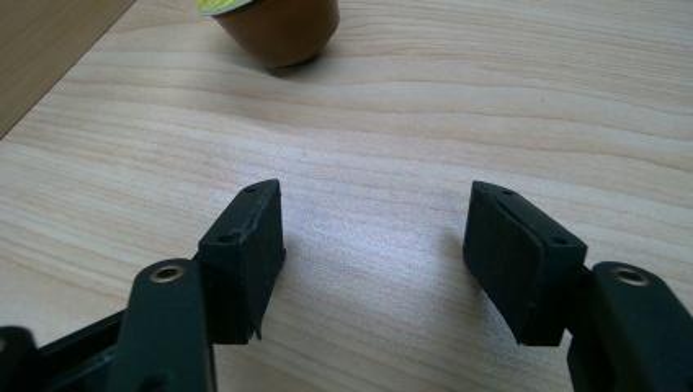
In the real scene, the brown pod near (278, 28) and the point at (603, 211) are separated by 0.12 m, point to point.
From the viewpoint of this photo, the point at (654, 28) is 0.16 m away.
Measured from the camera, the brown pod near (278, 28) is 0.12 m away.
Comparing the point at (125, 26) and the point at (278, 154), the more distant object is the point at (125, 26).
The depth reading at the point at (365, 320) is 0.10 m.
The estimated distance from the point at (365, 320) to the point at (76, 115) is 0.13 m.
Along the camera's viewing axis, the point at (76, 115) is 0.13 m out.
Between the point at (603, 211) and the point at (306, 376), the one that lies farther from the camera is the point at (603, 211).
